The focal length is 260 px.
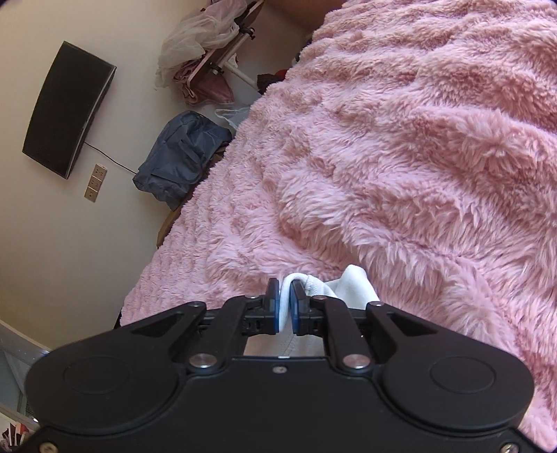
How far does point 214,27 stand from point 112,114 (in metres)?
0.81

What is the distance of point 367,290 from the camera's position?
0.14 meters

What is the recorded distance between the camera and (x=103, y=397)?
3.6cm

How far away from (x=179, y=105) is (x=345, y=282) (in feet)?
4.69

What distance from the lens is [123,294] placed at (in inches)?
67.97

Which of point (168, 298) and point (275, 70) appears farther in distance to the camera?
point (275, 70)

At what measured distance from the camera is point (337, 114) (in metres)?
0.28

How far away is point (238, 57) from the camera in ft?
3.63

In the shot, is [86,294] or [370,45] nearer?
[370,45]

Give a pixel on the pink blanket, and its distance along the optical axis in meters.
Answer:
[418,139], 0.158 meters

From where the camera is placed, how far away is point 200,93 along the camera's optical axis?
1.20 meters

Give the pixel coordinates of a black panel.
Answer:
(66,108)

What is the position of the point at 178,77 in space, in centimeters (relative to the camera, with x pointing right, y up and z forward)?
(-46.4, 67.8, 98.9)

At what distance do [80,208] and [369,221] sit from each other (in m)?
1.85

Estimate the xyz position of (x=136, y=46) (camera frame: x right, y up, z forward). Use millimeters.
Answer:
(-776, 968, 1004)

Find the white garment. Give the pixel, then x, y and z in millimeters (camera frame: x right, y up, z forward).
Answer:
[352,282], at (43, -34, 146)

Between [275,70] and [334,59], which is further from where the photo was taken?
[275,70]

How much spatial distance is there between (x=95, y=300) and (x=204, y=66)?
1915 mm

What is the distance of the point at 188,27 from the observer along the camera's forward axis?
77.0 cm

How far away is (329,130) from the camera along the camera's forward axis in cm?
27.2
